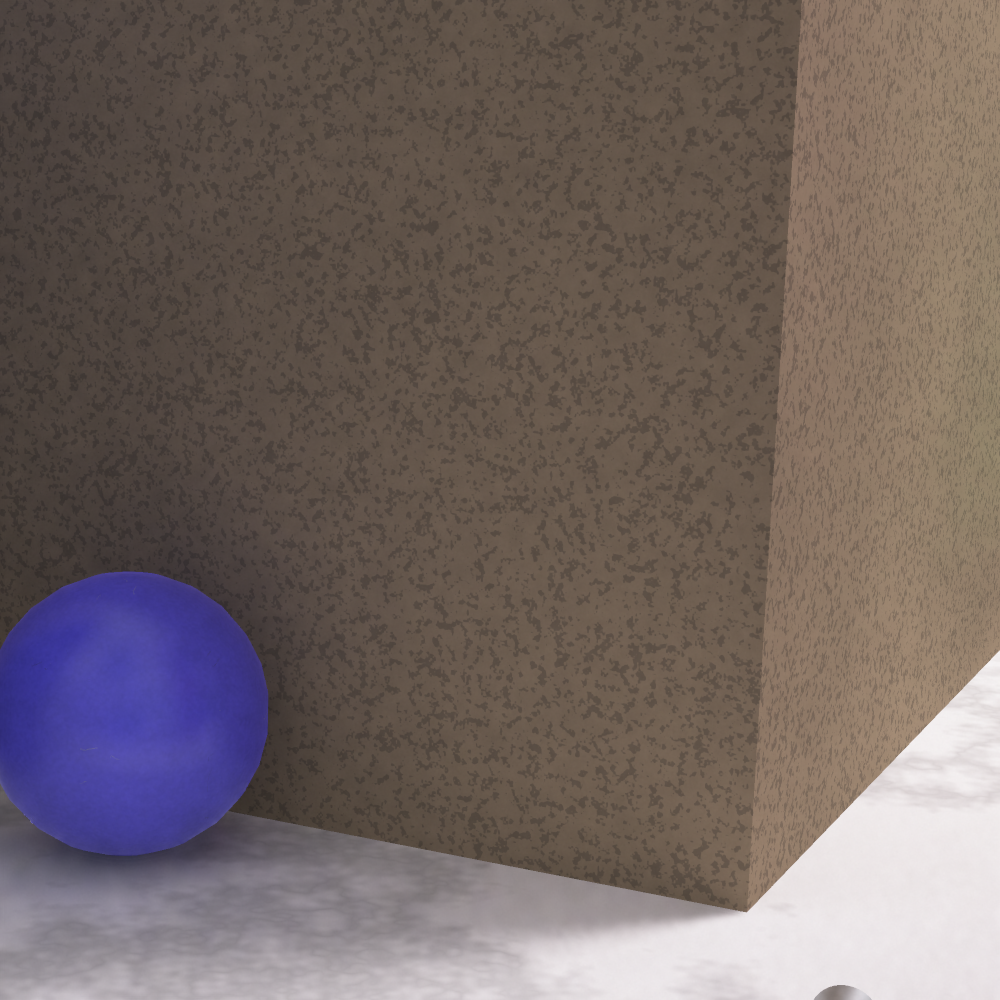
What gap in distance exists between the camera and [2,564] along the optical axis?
14.04 inches

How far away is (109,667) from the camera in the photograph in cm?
30.3

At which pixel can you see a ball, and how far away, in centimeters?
[129,713], 30.2 centimeters

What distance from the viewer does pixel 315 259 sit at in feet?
1.059

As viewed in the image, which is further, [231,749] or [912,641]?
[912,641]

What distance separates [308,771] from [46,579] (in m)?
0.056

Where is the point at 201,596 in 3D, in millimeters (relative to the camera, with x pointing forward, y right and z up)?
(320, -45, -15)

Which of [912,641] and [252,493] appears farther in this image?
[912,641]

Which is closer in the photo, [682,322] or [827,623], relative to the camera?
[682,322]

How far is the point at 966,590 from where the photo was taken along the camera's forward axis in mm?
429

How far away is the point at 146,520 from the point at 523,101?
94 mm

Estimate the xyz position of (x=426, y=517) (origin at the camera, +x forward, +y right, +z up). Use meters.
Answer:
(0.322, -0.011, -0.003)

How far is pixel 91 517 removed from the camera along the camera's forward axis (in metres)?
0.348

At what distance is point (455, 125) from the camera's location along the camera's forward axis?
1.016 ft

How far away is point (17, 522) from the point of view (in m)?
0.354

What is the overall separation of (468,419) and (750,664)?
0.055m

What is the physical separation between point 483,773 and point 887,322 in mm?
99

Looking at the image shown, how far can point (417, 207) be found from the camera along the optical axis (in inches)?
12.38
